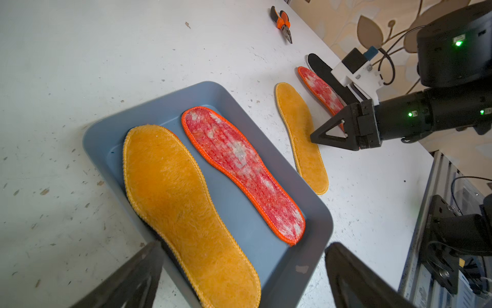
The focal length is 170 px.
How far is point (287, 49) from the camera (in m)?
0.467
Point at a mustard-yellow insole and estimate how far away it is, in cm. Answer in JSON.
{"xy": [293, 107], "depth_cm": 36.1}
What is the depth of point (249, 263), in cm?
19.7
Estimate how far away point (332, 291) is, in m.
0.087
